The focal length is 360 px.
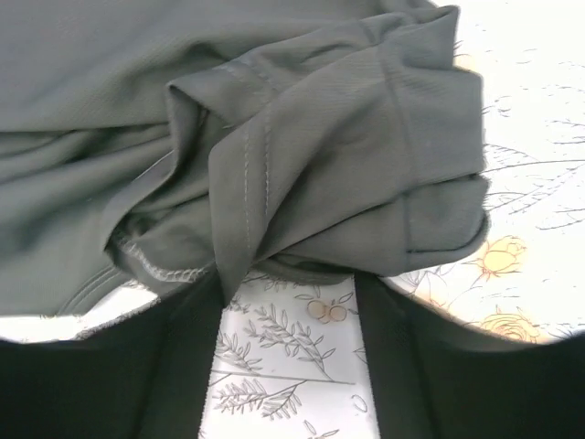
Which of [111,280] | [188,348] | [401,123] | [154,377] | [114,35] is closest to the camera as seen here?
[154,377]

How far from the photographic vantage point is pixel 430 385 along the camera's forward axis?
64 millimetres

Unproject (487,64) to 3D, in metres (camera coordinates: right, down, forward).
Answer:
(0.079, -0.064, 0.144)

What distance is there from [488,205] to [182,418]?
0.463ft

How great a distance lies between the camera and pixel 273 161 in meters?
0.12

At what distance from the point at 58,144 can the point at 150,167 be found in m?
0.04

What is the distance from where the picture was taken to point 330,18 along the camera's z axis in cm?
13.7

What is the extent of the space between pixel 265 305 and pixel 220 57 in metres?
0.11

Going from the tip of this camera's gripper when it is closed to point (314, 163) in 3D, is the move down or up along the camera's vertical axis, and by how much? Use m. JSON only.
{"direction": "up", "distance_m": 0.041}

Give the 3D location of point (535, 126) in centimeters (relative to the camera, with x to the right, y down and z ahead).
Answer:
(9.9, -4.0, 14.5)

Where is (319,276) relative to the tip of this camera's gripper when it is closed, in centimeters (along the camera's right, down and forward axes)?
(1.3, 0.4, 1.0)

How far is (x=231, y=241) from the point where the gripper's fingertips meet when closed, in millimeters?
30

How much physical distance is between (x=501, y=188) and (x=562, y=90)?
4.4cm

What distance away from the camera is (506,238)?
0.15 meters

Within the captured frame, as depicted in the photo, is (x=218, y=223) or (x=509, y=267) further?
(x=509, y=267)

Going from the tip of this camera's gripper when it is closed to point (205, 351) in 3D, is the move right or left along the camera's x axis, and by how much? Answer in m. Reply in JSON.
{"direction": "left", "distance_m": 0.025}

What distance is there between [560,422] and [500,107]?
0.14 m

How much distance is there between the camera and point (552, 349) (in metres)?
0.04

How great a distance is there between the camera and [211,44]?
0.13 meters

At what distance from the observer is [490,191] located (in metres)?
0.15

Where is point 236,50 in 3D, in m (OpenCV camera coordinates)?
(-0.021, -0.064, 0.133)

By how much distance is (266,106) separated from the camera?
12.3 cm

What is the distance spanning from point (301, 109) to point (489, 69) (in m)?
0.08

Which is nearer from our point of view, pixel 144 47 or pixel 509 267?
pixel 144 47

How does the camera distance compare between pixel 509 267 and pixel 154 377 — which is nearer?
pixel 154 377

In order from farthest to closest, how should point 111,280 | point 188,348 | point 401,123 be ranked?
point 111,280, point 401,123, point 188,348

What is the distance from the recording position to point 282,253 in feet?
0.48
